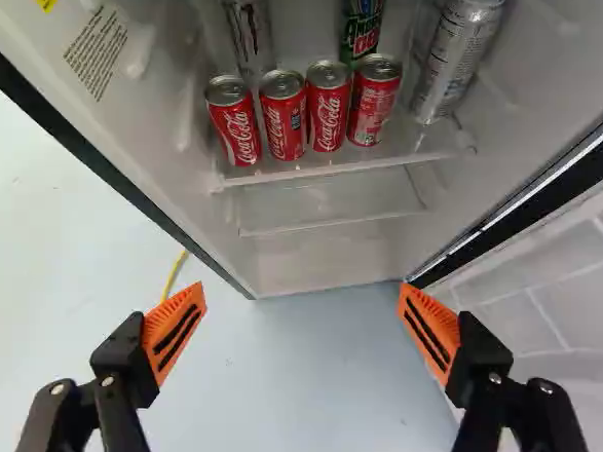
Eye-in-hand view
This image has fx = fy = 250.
- tall cylindrical metal can (x, y): (456, 57)
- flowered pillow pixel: Not visible
- nearer item, point (345, 449) vs point (388, 62): Point (388, 62)
- green drink container in frame: Yes
- distant one of point (403, 106), the silver-grey cylindrical can at (248, 26): Point (403, 106)
- range to point (245, 132): 31.7 cm
